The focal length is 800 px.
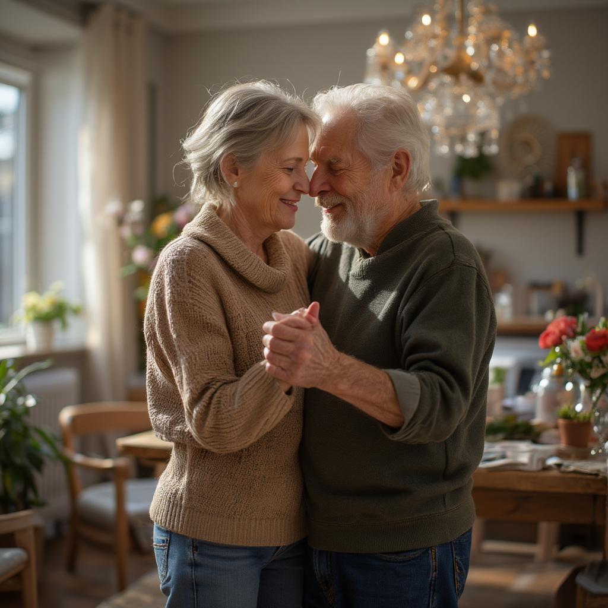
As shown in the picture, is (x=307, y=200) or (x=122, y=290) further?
(x=307, y=200)

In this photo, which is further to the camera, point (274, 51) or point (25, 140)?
point (274, 51)

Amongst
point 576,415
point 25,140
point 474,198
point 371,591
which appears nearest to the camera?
point 371,591

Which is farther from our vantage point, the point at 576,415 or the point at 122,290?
the point at 122,290

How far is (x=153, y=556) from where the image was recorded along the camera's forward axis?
13.1ft

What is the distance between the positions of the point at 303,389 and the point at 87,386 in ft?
11.7

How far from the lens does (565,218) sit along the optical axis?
588cm

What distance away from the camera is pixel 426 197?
217 inches

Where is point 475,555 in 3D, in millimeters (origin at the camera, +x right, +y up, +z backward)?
(851, -1249, -3994)

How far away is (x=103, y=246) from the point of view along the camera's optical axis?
195 inches

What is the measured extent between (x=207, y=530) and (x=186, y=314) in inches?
16.4

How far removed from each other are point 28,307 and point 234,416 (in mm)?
3520

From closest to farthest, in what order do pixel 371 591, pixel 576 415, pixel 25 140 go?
pixel 371 591
pixel 576 415
pixel 25 140

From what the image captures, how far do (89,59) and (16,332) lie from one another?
1.73 m

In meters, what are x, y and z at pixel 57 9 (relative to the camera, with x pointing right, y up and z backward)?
(-1.44, 1.72, -4.70)

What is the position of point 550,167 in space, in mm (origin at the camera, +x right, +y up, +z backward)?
(1810, 1006, -5914)

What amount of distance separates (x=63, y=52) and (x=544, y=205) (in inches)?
134

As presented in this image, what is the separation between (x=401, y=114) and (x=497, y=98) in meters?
2.83

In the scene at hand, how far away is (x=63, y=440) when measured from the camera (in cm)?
379

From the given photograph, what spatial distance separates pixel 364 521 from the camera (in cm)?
156

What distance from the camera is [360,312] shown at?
1.67 metres

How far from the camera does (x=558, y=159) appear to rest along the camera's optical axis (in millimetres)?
5848

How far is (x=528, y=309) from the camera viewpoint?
593 cm
